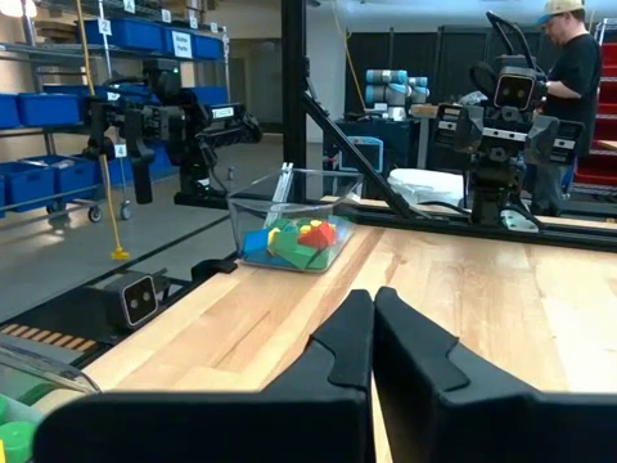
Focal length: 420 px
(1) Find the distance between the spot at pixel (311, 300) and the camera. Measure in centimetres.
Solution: Approx. 50.3 centimetres
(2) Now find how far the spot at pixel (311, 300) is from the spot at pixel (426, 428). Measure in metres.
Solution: Approx. 0.443 metres
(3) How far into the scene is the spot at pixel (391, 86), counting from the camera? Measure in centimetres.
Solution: Approx. 336.1 centimetres
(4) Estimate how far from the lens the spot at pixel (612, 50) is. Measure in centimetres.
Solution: Approx. 346.9 centimetres
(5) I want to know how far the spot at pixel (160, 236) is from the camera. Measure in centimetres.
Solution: Approx. 308.9 centimetres
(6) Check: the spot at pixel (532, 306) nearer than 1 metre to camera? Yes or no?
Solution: Yes
